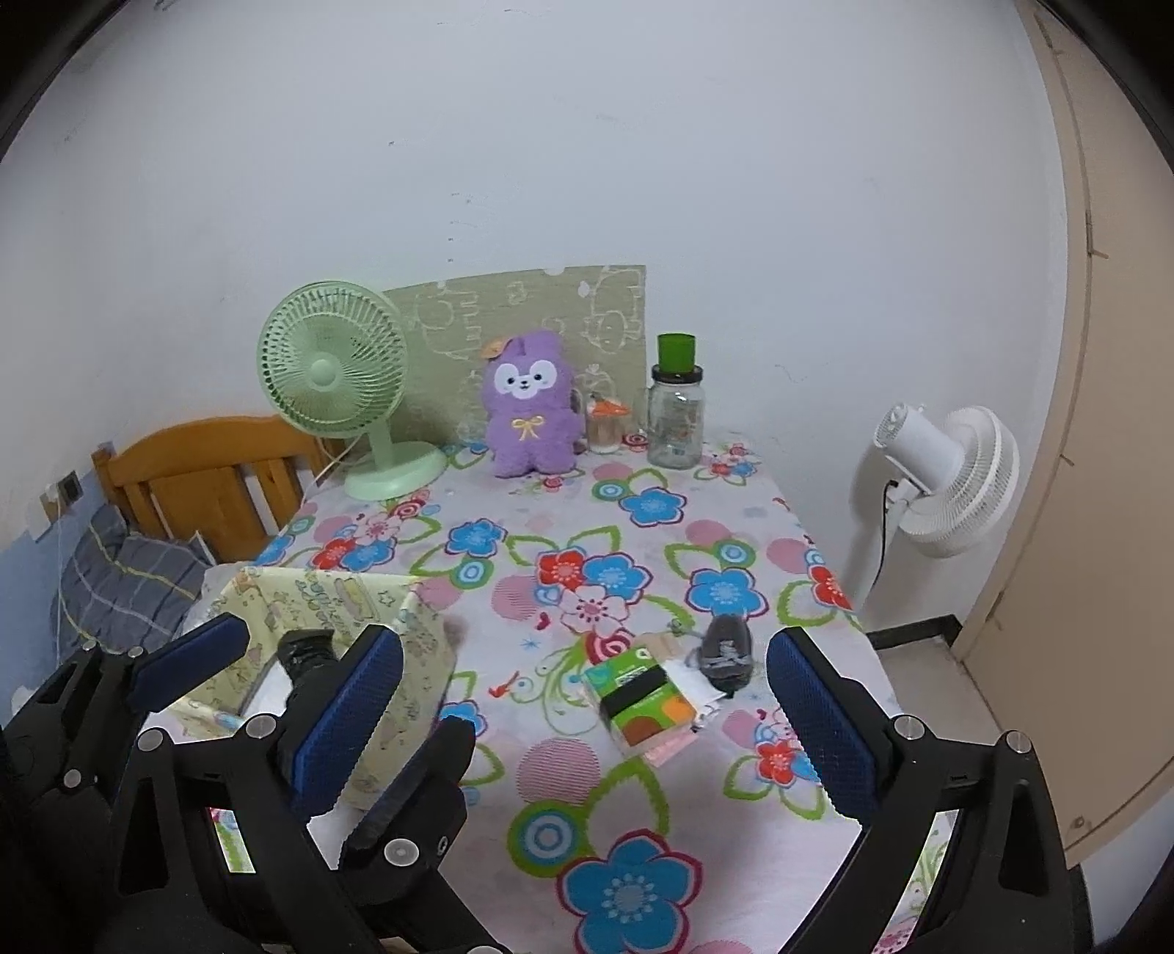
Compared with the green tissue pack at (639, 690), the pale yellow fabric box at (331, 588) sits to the left in the photo.
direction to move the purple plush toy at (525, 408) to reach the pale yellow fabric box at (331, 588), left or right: left
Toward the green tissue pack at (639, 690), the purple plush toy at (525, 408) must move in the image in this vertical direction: down.
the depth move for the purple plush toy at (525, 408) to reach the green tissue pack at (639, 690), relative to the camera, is closer
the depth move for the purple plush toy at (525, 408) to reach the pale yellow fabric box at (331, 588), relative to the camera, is closer
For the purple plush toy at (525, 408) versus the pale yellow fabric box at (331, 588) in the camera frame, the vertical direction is up.
